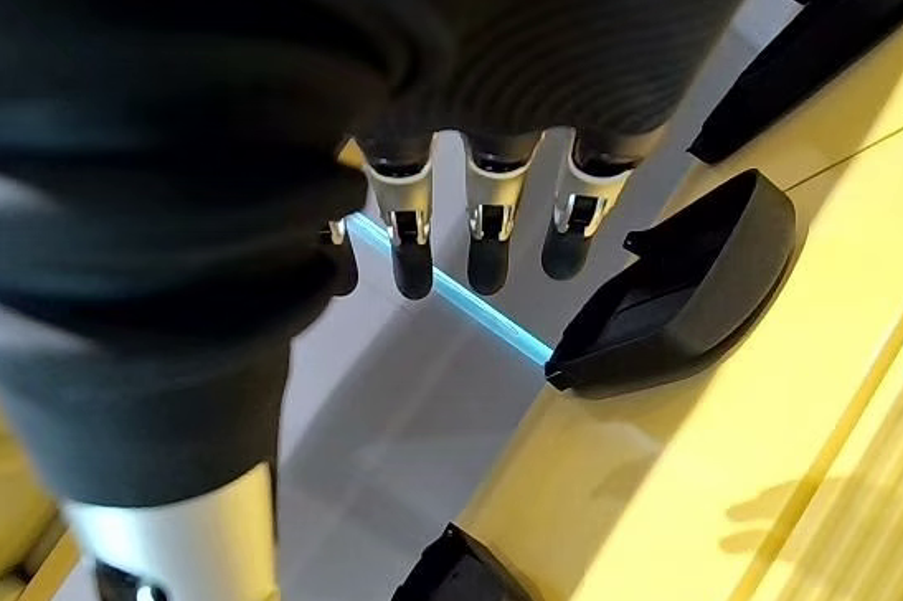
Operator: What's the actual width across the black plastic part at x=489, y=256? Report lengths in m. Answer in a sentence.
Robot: I'd say 0.014 m.
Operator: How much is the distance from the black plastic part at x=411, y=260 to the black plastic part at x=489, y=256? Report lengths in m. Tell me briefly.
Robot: roughly 0.026 m
